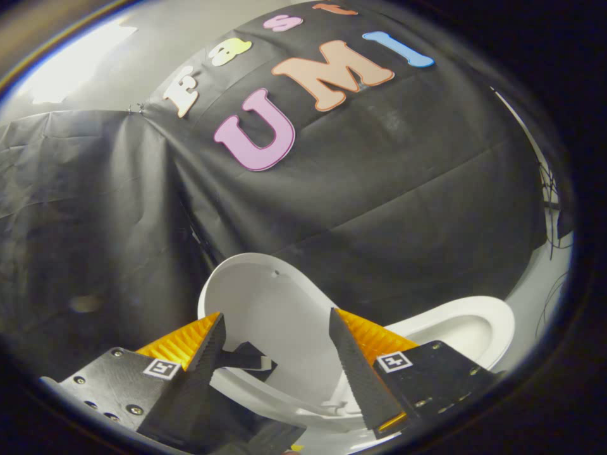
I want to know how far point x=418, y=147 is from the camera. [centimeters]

54.6 cm

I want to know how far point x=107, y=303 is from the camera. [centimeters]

36.0 cm

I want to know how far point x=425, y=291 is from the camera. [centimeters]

62.9 cm

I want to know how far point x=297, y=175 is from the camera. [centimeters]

70.8 cm

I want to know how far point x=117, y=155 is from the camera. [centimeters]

53.7 cm

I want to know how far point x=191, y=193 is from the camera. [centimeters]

74.6 cm

